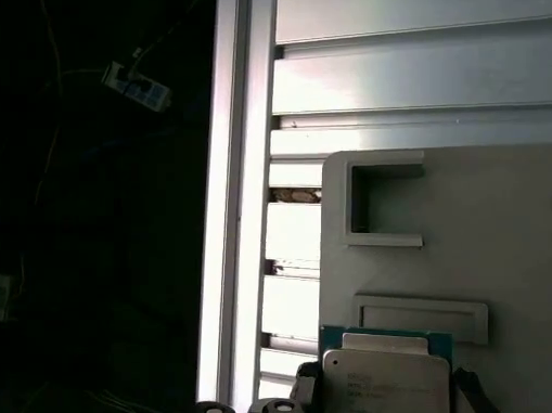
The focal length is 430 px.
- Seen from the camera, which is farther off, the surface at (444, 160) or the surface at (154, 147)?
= surface at (154, 147)
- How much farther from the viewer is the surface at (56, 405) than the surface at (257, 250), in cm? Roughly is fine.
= 97
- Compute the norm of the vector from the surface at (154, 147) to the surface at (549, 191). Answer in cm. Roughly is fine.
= 109
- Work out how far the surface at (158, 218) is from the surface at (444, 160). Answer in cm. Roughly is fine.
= 102
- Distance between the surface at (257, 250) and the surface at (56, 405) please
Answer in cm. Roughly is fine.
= 130
